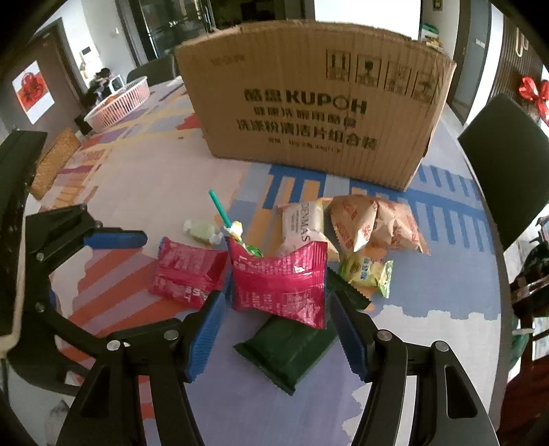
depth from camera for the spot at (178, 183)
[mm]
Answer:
233 millimetres
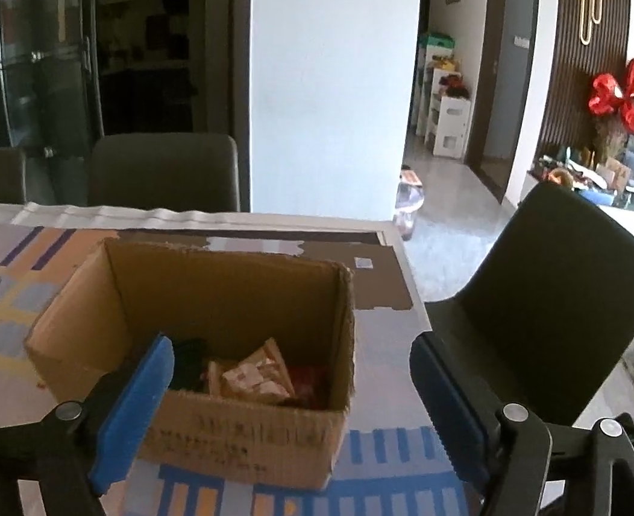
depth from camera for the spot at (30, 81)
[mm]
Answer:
1269 millimetres
